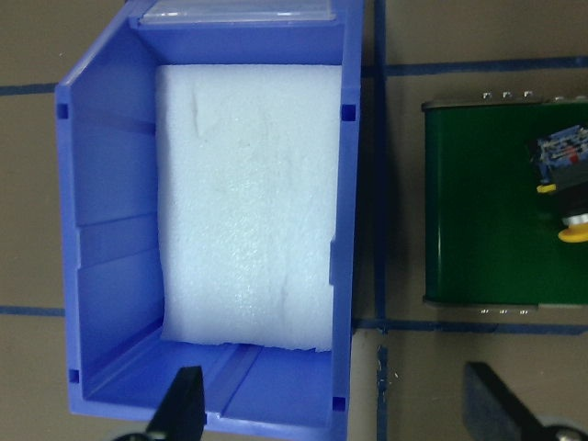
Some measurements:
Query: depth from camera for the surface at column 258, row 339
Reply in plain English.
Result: Somewhere near 39.6 centimetres.
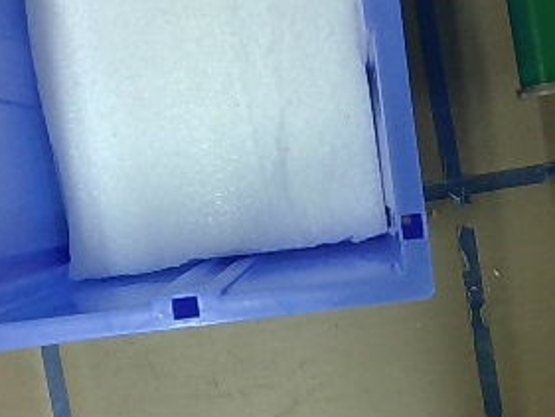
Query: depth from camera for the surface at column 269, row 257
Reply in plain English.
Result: Somewhere near 47.6 centimetres.
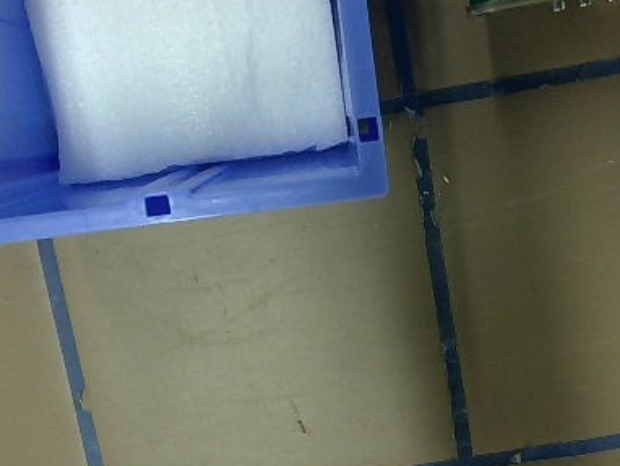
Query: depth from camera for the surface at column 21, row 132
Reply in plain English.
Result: Somewhere near 40.8 centimetres.
